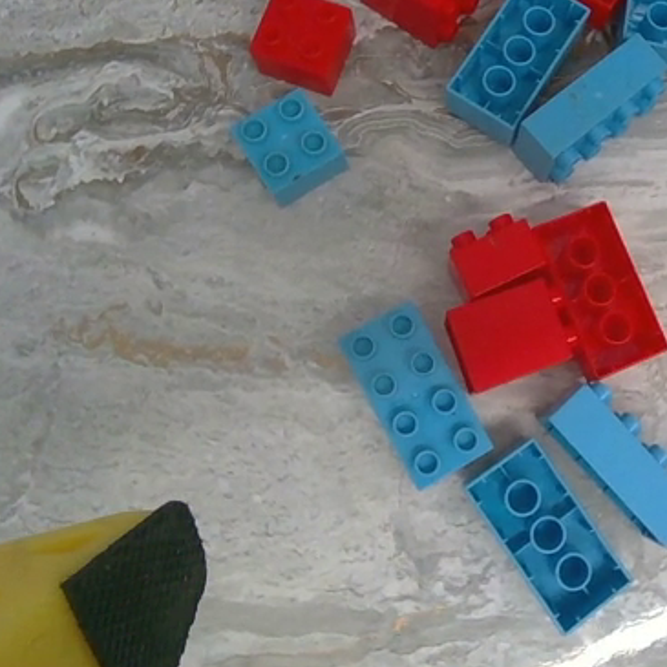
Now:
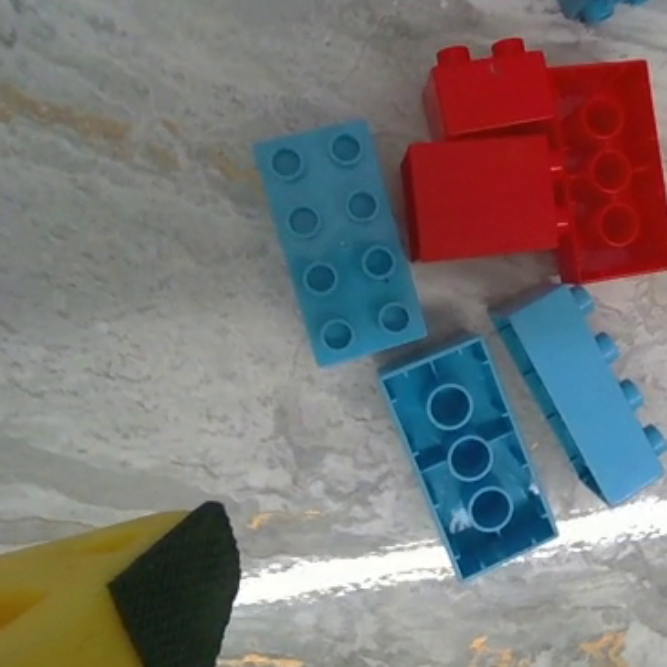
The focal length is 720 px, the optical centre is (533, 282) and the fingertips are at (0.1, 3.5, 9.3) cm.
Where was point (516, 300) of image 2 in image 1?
[555, 404]
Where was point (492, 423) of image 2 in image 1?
[560, 504]
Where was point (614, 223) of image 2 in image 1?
[613, 327]
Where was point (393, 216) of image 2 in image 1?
[448, 365]
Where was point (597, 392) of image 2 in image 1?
[631, 459]
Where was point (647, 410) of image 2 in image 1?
out of view
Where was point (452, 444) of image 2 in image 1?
[531, 527]
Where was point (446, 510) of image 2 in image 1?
[539, 580]
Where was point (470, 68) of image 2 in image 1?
[476, 245]
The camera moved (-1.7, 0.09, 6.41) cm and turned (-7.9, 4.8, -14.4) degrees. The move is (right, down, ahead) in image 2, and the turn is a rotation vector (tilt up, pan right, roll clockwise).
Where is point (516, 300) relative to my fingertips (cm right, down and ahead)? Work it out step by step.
In image 1: (555, 404)
Lens distortion: small
Without the rotation = (555, 404) rotated by (7.9, -4.8, 14.4) degrees = (477, 299)
Disparity in x = 477 − 516 = -39 px
Pixels from centre = 477 − 533 = -56 px
Depth = (focal length × move right − pixels from centre × move ahead) / disparity = (720 × (-1.7) − (-56) × 6.41) / (-39) = (-1224 − (-358.96)) / (-39) = -865.04 / (-39) = 22.2 cm
Right of the camera = (x − centre x) × depth / focal length = (516 − 533) × 22.2 / 720 = -0.5 cm
Down from the camera = (y − centre y) × depth / focal length = (300 − 282) × 22.2 / 720 = 0.6 cm
From the fingertips = (right, down, depth) − fingertips = (-0.5, 0.6, 22.2) − (0.1, 3.5, 9.3) = (-0.6, -2.9, 12.9) cm
If I closed now, would that point be between the fingertips? no
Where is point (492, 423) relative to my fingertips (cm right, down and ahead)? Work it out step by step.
In image 1: (560, 504)
Lens distortion: small
Without the rotation = (560, 504) rotated by (7.9, -4.8, 14.4) degrees = (458, 393)
Disparity in x = 458 − 492 = -34 px
Pixels from centre = 458 − 533 = -75 px
Depth = (focal length × move right − pixels from centre × move ahead) / disparity = (720 × (-1.7) − (-75) × 6.41) / (-34) = (-1224 − (-480.75)) / (-34) = -743.25 / (-34) = 21.9 cm
Right of the camera = (x − centre x) × depth / focal length = (492 − 533) × 21.9 / 720 = -1.2 cm
Down from the camera = (y − centre y) × depth / focal length = (423 − 282) × 21.9 / 720 = 4.3 cm
From the fingertips = (right, down, depth) − fingertips = (-1.2, 4.3, 21.9) − (0.1, 3.5, 9.3) = (-1.3, 0.8, 12.6) cm
If I closed now, would that point be between the fingertips? no
